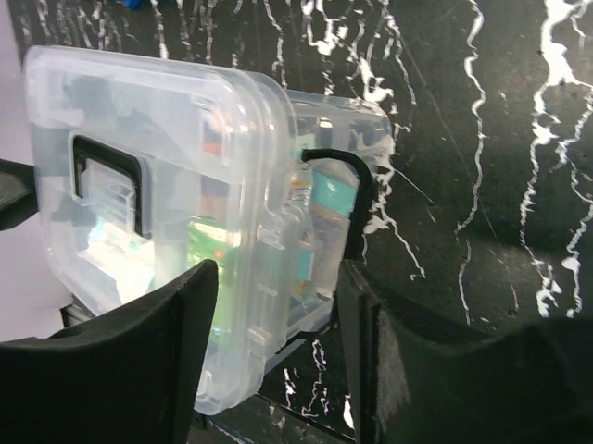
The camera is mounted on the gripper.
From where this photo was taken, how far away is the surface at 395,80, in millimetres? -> 225
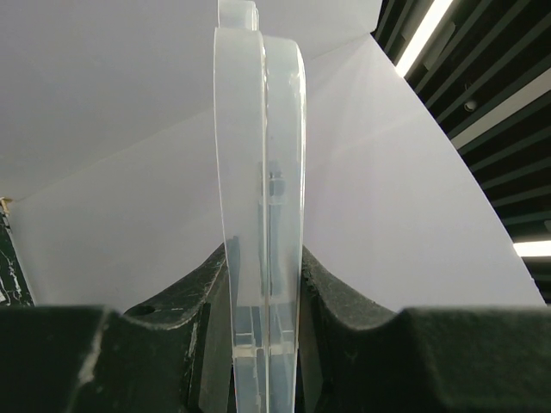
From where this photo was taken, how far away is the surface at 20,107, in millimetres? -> 558
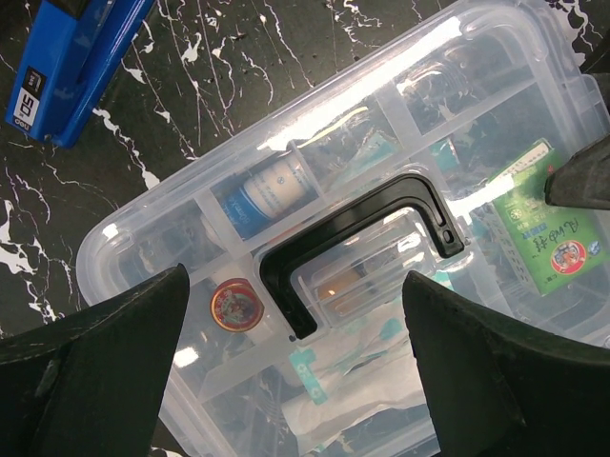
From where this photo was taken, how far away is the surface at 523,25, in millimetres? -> 141
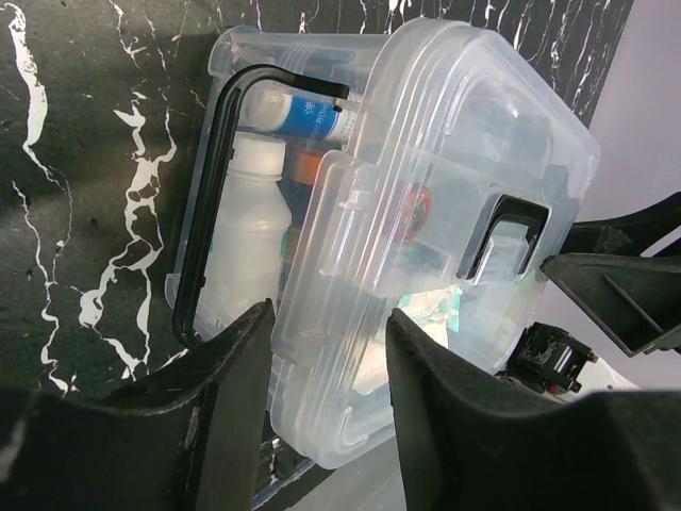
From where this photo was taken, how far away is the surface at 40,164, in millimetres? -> 168
